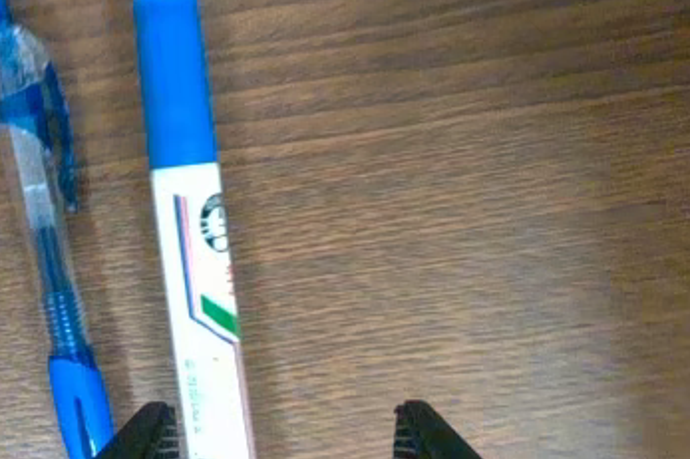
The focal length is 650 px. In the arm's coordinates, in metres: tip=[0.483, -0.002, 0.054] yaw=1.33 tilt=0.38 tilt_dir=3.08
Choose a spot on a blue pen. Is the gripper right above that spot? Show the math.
Blue pen: pixel (24, 92)
Spot straight below the gripper: (308, 322)
Gap right in the image ≈ -0.065 m
Gap up in the image ≈ 0.055 m
Image right, in the arm's axes = (cos(yaw), sin(yaw)) = (cos(1.33), sin(1.33)) = (0.238, 0.971)
Image up, in the arm's axes = (-sin(yaw), cos(yaw)) = (-0.971, 0.238)
Move = gap right × image right + gap up × image up = -0.065 × (0.238, 0.971) + 0.055 × (-0.971, 0.238) = (-0.069, -0.050) m
New position = tip + move = (0.483, -0.002) + (-0.069, -0.050) = (0.414, -0.052) m
Distance to move = √((-0.069)² + (-0.050)²) = 0.085 m
Lined up (within 0.02 m)? 0.085 ≥ 0.02, so no
